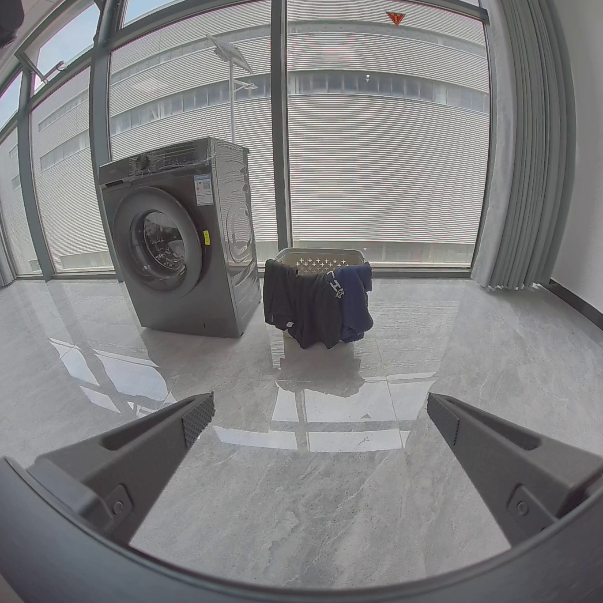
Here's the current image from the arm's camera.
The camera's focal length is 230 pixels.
Ignore everything else; how wide is the black garment seen at column 301, row 303?
[A] 506 mm
[B] 295 mm
B
How far is the black garment seen at column 301, row 303 from me, looking through this camera?
[A] 326 mm
[B] 871 mm
[C] 533 mm
[D] 199 mm
B
Depth estimate for the grey washing machine, please.
[A] 724 mm
[B] 405 mm
[C] 127 mm
[D] 227 mm
A
